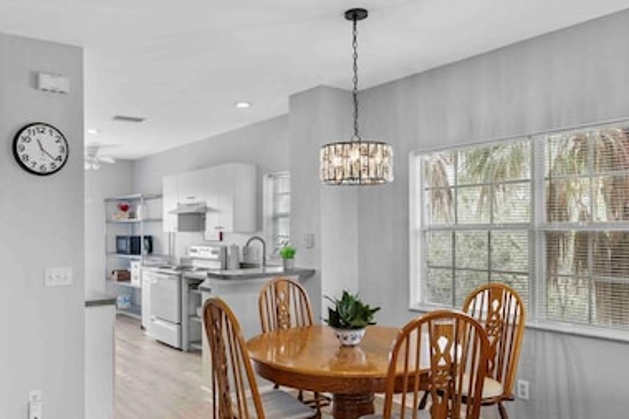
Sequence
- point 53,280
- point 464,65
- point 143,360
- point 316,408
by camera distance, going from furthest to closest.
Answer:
point 143,360 > point 464,65 > point 53,280 > point 316,408

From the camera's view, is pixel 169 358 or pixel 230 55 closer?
pixel 230 55

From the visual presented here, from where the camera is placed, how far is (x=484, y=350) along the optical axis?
85.7 inches

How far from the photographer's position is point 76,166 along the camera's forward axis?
332 centimetres

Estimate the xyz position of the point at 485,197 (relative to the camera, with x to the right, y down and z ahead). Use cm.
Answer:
(116, -7, 387)

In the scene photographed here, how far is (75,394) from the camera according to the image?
3.25 meters

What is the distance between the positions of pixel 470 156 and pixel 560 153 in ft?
2.03

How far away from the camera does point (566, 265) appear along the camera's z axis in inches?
136

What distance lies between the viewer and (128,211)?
8.37 meters

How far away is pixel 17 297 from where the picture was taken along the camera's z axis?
306cm

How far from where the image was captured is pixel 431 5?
3.07m

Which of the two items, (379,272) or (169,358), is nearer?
(379,272)

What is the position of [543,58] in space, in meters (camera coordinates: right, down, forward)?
(1.39, -0.92, 3.54)

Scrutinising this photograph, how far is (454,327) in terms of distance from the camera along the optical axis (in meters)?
2.19

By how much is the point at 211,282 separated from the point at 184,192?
104 inches

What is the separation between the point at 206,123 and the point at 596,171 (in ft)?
13.0

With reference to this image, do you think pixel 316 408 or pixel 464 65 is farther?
pixel 464 65

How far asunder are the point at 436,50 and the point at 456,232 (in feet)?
4.17

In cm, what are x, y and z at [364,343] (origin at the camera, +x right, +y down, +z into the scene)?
(27, 75, 301)

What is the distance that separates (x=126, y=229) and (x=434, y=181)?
19.6 feet

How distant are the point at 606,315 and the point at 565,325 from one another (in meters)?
0.23

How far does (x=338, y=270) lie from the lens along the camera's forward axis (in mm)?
4493

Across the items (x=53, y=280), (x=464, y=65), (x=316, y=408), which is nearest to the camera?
(x=316, y=408)
